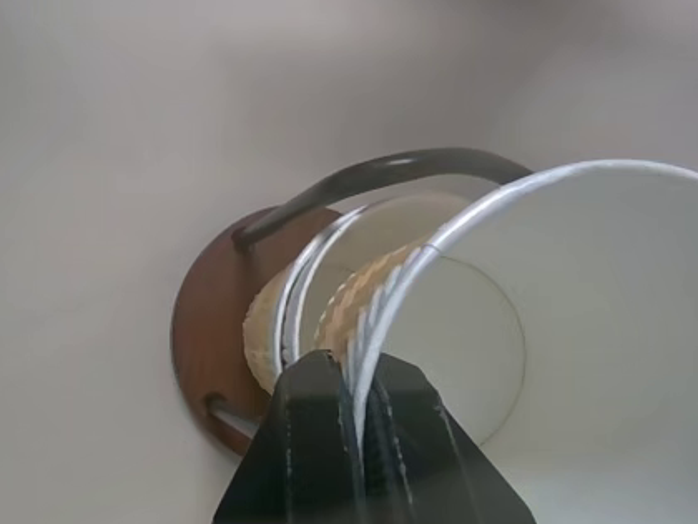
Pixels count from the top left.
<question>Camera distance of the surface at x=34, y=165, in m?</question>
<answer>The surface at x=34, y=165 sits about 0.235 m away.</answer>
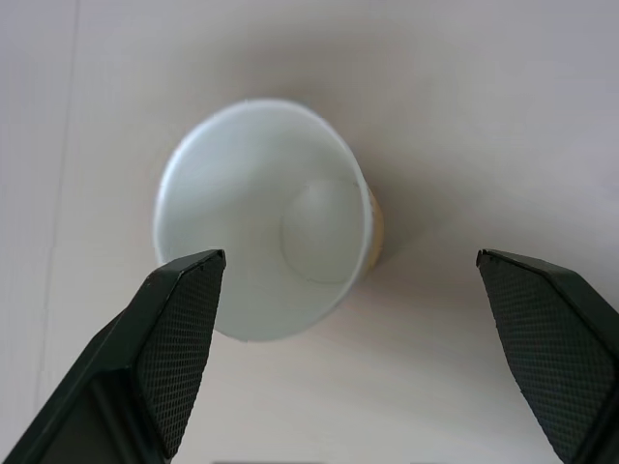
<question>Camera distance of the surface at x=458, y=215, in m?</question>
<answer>The surface at x=458, y=215 sits about 0.174 m away.</answer>
